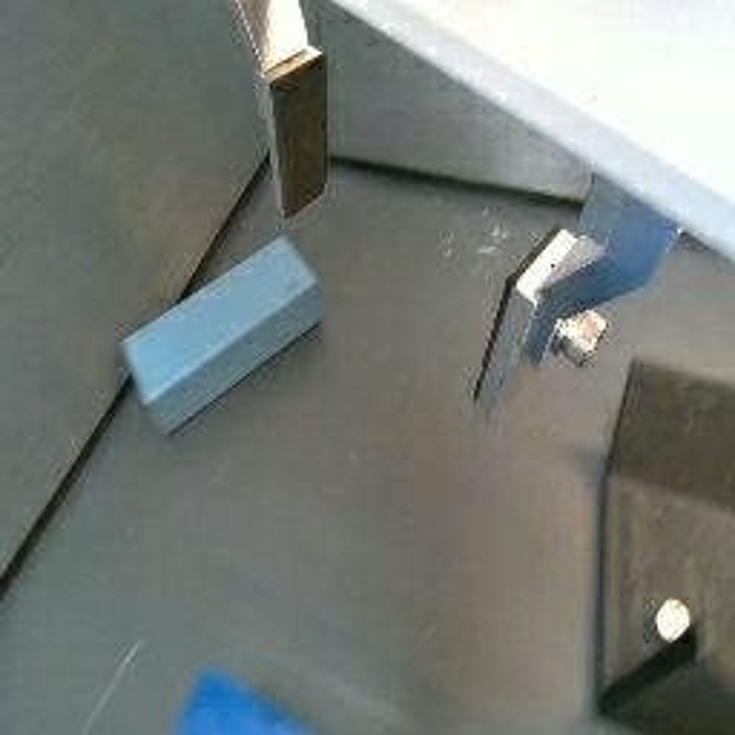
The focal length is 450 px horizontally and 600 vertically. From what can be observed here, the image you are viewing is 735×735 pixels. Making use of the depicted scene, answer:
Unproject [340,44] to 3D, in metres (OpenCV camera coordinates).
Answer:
(-0.014, -0.180, 0.328)

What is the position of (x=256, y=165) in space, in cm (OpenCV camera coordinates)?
(-7.6, -11.5, 33.5)

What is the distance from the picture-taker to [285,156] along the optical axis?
6.35 inches

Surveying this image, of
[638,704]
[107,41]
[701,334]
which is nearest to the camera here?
[638,704]

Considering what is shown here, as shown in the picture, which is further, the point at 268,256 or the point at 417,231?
the point at 417,231

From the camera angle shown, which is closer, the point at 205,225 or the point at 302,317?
the point at 302,317

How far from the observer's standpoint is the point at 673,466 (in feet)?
0.638

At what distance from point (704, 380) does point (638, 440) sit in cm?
3.1

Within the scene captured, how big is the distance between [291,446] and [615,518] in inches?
6.00

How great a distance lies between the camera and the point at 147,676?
7.27 inches

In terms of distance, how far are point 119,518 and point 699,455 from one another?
267mm

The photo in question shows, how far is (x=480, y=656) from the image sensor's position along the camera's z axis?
7.04 inches

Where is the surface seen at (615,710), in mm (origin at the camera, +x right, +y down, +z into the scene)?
(89, 88, 154)

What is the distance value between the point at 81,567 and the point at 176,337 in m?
0.094

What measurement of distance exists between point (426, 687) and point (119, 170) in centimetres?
26.5

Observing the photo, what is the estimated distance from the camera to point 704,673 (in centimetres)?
11.2

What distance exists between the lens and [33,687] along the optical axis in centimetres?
18.6

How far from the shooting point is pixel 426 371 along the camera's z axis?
0.247 meters

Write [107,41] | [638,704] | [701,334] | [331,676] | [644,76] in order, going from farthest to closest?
[107,41] → [701,334] → [331,676] → [638,704] → [644,76]

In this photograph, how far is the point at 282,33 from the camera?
0.468 feet

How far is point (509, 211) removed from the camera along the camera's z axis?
1.004ft

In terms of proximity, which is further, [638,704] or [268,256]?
[268,256]

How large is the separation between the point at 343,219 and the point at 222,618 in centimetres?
20.6
